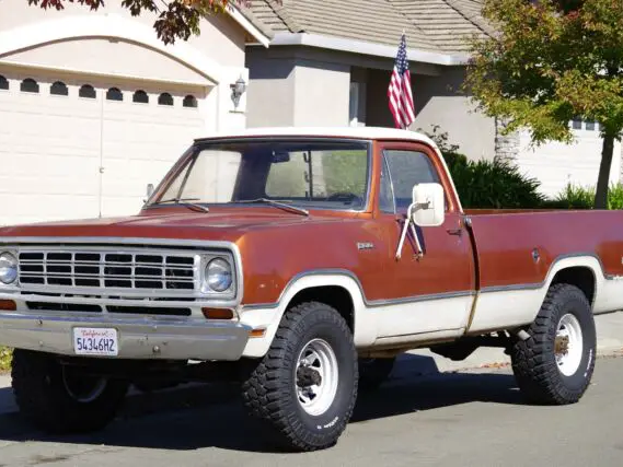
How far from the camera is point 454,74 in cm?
2725

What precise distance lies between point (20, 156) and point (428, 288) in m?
11.8

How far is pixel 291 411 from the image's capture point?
27.6 ft

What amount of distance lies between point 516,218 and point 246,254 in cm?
299

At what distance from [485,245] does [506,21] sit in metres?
13.1

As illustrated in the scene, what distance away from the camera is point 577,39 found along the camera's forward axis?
21.8 meters

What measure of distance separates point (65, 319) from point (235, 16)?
14070 mm

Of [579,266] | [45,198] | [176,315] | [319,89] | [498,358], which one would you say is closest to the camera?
[176,315]

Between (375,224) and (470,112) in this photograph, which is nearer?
(375,224)

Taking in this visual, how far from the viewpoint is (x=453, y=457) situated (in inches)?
341

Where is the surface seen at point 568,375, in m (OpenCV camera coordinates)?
(1.96, 1.09, 11.02)

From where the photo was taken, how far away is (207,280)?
27.0 feet

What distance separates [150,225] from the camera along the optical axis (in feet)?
27.9

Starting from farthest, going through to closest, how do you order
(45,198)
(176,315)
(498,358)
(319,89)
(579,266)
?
(319,89), (45,198), (498,358), (579,266), (176,315)

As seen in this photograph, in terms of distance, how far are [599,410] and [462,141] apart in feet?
56.5

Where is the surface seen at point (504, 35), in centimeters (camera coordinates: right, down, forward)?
(305, -313, 2280)

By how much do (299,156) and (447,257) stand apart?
1222 millimetres

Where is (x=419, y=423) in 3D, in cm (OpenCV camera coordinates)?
(76, 133, 1007)

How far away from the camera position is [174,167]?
1027 centimetres

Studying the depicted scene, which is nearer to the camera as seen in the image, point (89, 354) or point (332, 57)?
point (89, 354)

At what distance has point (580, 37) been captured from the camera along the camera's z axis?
860 inches

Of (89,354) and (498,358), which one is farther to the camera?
(498,358)

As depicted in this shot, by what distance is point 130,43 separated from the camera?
2127 centimetres
